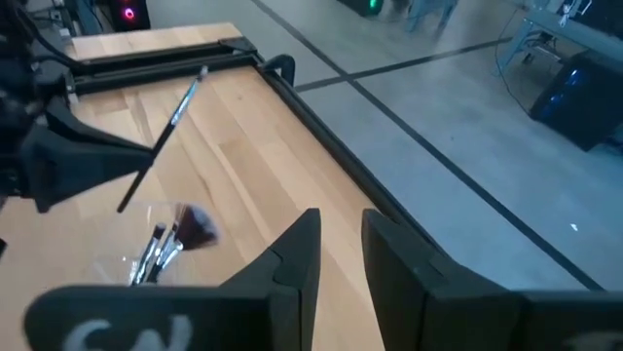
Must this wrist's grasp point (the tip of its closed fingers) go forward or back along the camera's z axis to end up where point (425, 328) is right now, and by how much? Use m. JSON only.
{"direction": "back", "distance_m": 0.047}

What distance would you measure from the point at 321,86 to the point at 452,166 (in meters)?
1.08

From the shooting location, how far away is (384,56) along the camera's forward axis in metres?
2.89

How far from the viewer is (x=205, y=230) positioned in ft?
0.87

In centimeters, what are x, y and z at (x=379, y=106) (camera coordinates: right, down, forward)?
(49.1, -50.1, 229.0)

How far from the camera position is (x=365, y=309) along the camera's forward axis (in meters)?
0.34

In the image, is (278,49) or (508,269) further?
(278,49)

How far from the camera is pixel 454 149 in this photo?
2090 millimetres

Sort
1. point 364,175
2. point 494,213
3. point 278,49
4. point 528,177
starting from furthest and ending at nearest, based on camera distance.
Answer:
point 278,49
point 528,177
point 494,213
point 364,175

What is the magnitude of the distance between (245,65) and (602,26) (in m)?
3.14

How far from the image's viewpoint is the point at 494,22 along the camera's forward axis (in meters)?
3.85

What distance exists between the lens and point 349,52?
2.83 metres

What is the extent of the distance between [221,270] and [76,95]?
404 mm

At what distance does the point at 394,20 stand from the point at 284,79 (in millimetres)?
3407

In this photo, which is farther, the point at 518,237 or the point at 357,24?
the point at 357,24

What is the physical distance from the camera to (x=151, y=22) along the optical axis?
8.487 ft

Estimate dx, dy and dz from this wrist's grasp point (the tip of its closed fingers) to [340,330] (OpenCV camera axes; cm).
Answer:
(1.9, 13.7, 21.1)

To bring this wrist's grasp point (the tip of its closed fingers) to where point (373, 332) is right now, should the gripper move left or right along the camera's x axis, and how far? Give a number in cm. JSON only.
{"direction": "right", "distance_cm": 5.3}

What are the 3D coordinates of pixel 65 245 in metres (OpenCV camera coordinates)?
(-0.270, 0.076, 0.347)

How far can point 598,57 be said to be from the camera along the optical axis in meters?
2.33

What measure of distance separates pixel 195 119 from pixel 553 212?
6.795 ft

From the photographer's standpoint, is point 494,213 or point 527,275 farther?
point 494,213

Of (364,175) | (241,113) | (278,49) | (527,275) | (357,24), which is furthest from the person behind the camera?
(357,24)

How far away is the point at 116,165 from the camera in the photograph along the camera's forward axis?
0.25m

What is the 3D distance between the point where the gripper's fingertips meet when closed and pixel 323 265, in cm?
27.4

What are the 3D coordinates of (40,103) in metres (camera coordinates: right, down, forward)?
(-0.206, -0.055, 0.240)

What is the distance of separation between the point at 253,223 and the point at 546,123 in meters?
2.94
